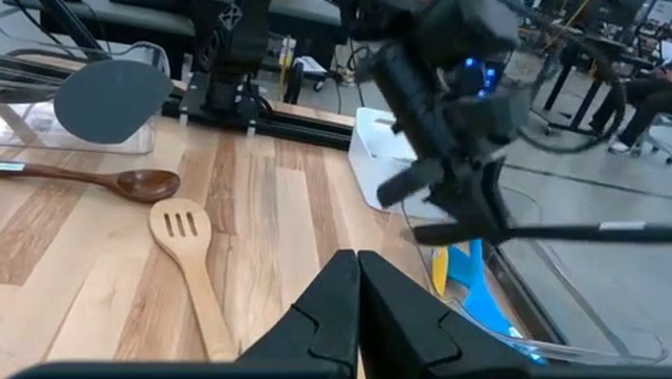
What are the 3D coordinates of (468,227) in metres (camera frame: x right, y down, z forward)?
(0.125, 0.036, 0.445)

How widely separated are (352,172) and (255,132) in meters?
0.173

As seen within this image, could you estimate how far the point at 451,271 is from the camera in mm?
532

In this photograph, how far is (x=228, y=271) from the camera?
452mm

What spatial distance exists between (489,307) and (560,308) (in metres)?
0.149

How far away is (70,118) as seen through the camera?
0.479 meters

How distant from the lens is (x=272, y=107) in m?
0.857

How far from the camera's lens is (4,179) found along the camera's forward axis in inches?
18.62

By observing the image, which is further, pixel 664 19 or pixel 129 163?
pixel 664 19

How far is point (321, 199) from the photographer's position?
62.8cm

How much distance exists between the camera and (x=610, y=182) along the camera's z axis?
3.854m

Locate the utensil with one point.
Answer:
(597, 230)

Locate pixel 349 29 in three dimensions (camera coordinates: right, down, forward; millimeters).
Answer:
(13, -156, 451)

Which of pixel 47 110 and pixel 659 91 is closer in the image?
pixel 47 110

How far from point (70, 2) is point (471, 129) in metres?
0.871

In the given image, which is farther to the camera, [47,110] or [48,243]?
[47,110]

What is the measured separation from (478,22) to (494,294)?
1.030 feet

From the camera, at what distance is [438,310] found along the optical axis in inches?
2.88
